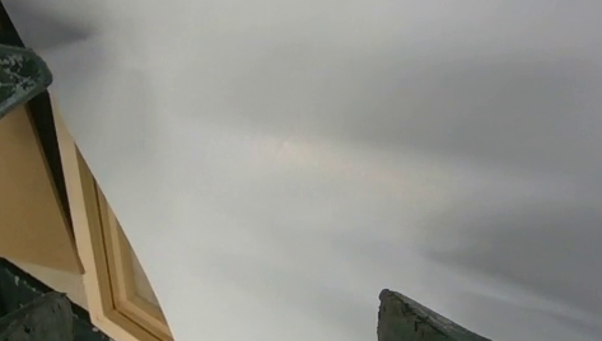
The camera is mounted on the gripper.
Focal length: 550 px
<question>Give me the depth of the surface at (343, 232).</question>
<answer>0.20 m</answer>
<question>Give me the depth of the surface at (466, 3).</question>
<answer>0.15 m</answer>
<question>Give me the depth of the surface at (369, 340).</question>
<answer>0.20 m</answer>
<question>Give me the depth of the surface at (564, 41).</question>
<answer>0.14 m</answer>
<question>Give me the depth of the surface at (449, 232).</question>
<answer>0.18 m</answer>
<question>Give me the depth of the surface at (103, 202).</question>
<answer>0.27 m</answer>
